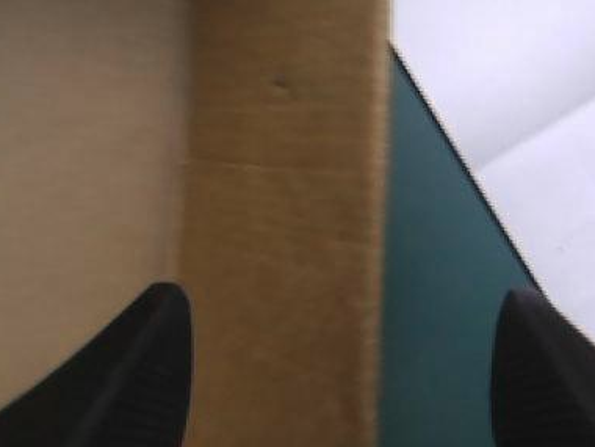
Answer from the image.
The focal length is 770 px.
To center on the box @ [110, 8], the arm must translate left.
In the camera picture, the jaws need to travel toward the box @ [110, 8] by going up.
